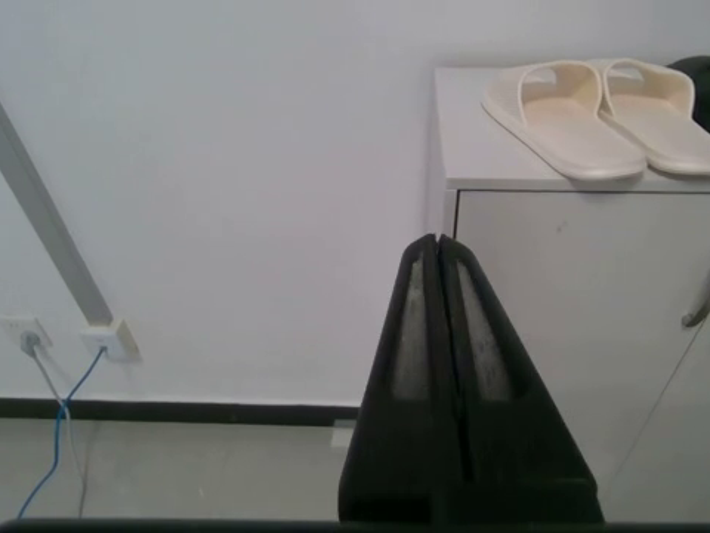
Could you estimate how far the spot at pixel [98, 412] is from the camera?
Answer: 87.5 centimeters
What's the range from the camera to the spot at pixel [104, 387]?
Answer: 83.9 centimeters
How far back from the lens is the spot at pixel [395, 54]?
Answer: 47.6 centimeters
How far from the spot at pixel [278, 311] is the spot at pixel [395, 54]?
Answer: 38.3 centimeters
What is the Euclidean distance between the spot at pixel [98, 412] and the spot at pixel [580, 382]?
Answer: 81.2 centimeters
